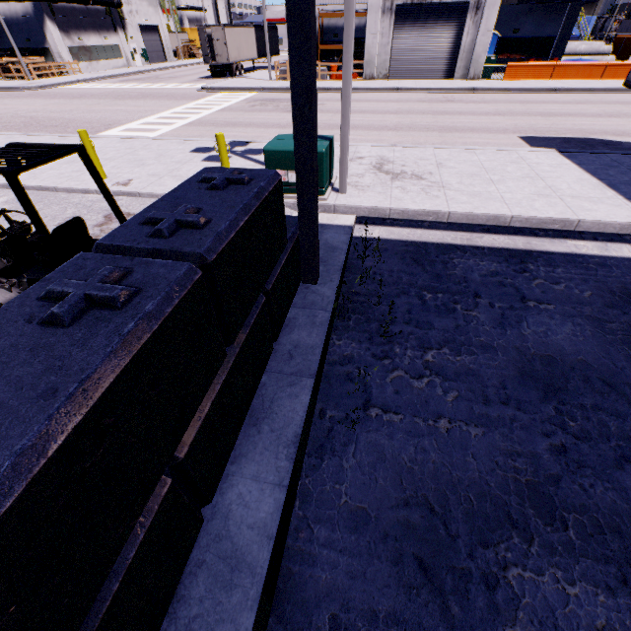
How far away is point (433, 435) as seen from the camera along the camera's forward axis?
3.88 metres

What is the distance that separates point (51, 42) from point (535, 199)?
2022 inches

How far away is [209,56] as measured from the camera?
2977 centimetres

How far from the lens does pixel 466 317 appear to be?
5.24 metres

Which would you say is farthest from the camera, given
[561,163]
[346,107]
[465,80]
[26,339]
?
[465,80]

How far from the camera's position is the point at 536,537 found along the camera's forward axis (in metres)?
3.13

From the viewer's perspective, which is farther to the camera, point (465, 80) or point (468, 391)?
point (465, 80)

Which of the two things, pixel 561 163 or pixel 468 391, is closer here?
pixel 468 391

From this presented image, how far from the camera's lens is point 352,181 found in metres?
8.20

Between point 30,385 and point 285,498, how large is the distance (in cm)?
222

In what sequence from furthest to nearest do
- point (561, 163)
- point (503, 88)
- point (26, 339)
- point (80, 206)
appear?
point (503, 88) → point (561, 163) → point (80, 206) → point (26, 339)

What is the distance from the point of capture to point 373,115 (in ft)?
52.6

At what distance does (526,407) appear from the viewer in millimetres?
4094

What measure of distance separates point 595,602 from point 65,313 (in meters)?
4.72

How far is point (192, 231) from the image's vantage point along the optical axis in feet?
8.19

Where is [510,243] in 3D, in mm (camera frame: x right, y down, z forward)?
(4149, -1544, 6723)

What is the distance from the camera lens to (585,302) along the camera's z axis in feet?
17.7

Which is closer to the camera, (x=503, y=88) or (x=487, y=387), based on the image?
(x=487, y=387)

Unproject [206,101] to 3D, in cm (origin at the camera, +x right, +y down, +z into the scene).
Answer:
(-720, -1417, 2084)

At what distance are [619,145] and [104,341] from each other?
1645 centimetres

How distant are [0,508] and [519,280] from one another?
273 inches

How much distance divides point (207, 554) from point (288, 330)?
8.57 ft

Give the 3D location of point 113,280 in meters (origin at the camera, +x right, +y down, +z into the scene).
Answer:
(-1.26, -0.22, 1.98)
